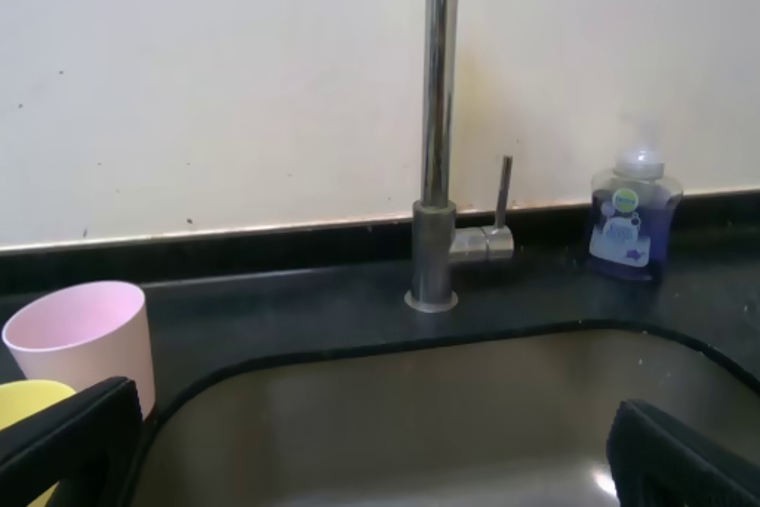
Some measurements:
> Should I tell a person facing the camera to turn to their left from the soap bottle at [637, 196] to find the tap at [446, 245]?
No.
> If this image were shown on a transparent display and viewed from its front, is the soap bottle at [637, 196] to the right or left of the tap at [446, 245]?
Right.
